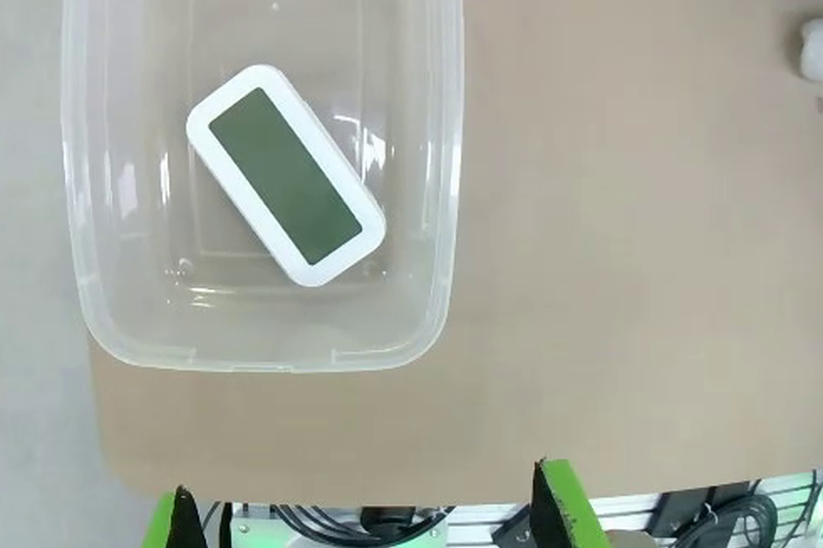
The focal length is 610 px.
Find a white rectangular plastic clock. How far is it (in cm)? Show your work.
Location: (274, 160)
Endpoints: (221, 85), (350, 265)
Span in the image = √((350 - 221)² + (265 - 85)²) = 221 px
Real span ≈ 13.6 cm
Distance from the camera = focal length × real span / span in the image = 610 × 13.6 / 221 = 37.5 cm
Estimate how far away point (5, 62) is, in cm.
119.1
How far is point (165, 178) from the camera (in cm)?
40.6
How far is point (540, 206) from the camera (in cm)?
41.0
